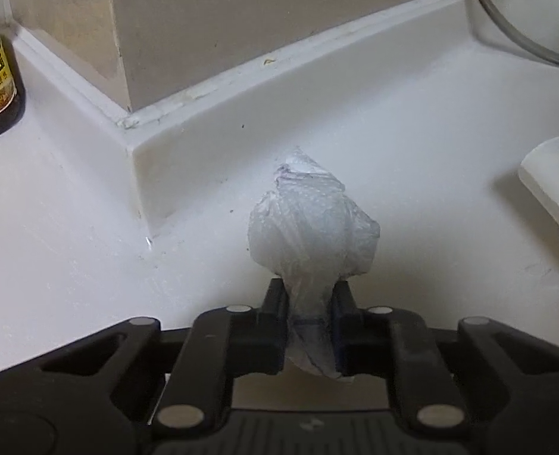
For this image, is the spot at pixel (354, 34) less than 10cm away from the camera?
no
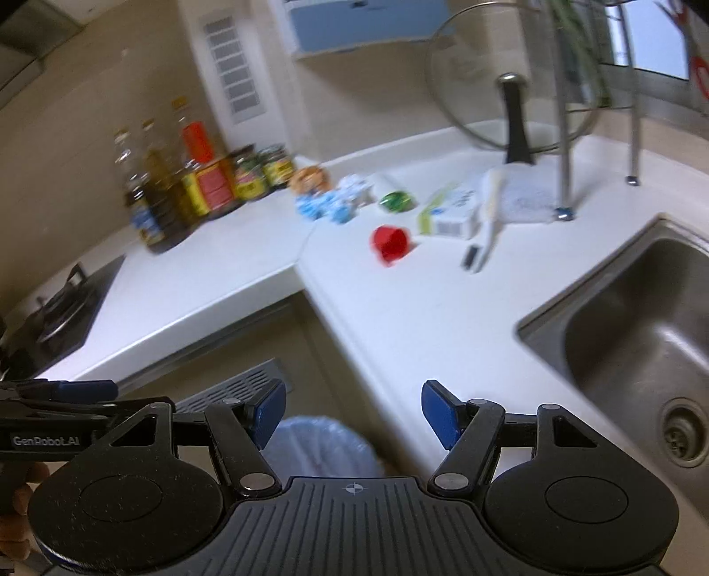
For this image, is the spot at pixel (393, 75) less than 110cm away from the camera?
yes
